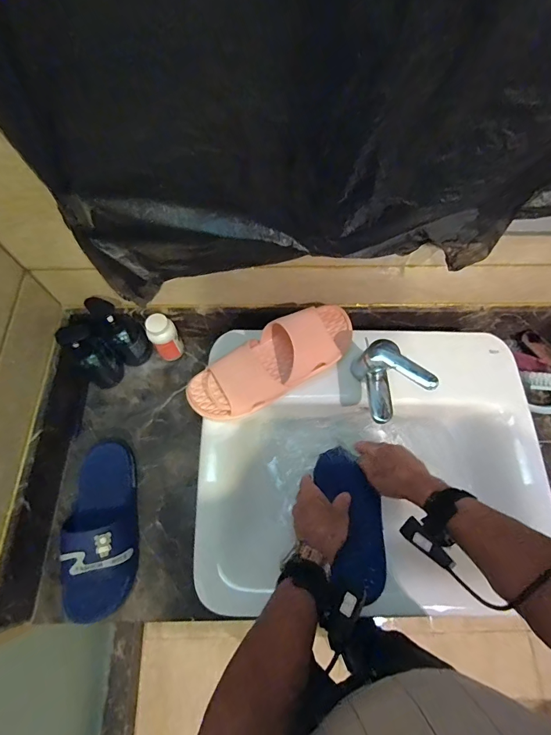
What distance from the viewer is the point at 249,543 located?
0.59m

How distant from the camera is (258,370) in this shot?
0.59m

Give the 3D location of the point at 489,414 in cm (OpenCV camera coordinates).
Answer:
(37.5, 8.3, 65.9)

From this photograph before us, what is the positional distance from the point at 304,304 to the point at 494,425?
1.298 feet

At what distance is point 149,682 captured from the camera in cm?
111.4

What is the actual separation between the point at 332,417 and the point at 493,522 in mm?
329

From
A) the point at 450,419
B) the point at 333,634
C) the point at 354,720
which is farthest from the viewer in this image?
the point at 450,419

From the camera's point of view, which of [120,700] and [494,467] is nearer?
[494,467]

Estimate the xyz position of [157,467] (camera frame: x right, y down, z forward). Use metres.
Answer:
(-0.215, 0.182, 0.684)

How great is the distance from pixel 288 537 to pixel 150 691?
92.1 centimetres

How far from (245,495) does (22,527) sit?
34.4cm

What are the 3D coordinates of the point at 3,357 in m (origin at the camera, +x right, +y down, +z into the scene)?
(-0.399, -0.014, 0.553)

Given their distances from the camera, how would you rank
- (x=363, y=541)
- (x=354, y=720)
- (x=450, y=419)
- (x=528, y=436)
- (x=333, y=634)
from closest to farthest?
1. (x=354, y=720)
2. (x=333, y=634)
3. (x=363, y=541)
4. (x=528, y=436)
5. (x=450, y=419)

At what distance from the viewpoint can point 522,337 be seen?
30.53 inches

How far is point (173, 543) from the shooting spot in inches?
25.24

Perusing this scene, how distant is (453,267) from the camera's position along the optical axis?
0.52 meters

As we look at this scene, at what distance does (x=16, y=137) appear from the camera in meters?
0.35

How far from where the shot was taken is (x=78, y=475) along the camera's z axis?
2.192ft

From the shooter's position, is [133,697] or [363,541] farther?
[133,697]

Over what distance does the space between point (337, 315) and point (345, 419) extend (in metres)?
0.20

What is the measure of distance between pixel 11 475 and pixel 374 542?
54.8 centimetres

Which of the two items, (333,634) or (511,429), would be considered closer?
(333,634)

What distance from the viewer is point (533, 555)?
39.1 centimetres
